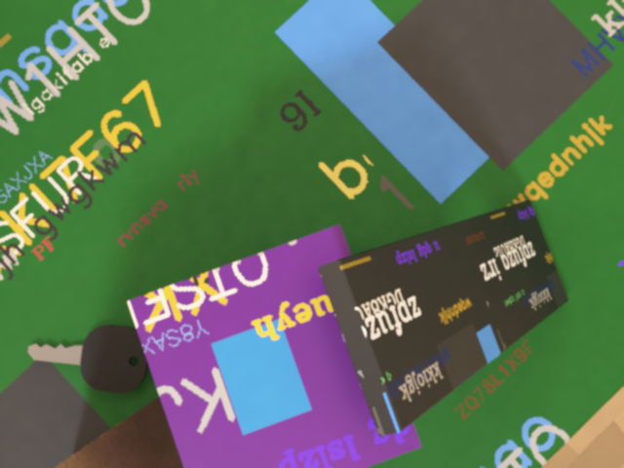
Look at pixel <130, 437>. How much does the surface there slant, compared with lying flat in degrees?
~90 degrees
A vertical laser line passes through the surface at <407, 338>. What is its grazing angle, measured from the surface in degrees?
~36 degrees
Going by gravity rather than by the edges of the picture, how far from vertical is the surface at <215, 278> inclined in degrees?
~90 degrees
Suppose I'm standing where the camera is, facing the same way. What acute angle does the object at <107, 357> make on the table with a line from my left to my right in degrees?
~6 degrees
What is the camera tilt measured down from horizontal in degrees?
~86 degrees
